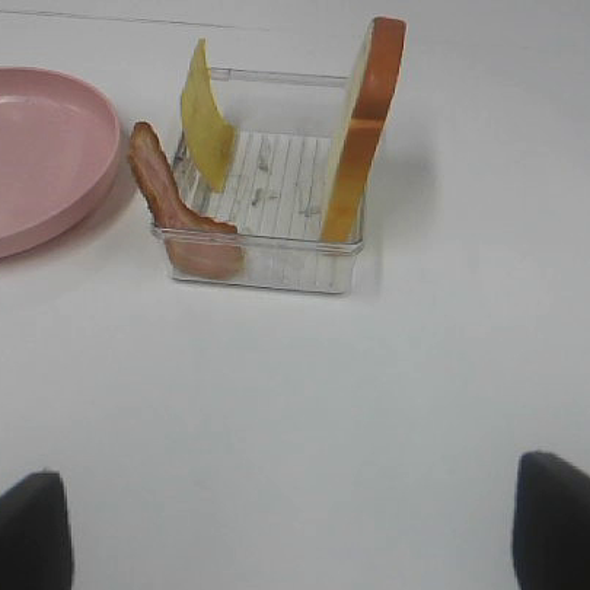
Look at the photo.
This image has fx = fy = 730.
In the wrist camera image, what side-to-side and up-down translation aligns the tool tip with the bread slice at <373, 80>?
=> Right 0.058 m; up 0.053 m
fingertips to the bacon strip at <211, 261> under 0.2 m?
=> No
camera to the bread slice at <373, 80> distance pls
=> 0.407 m
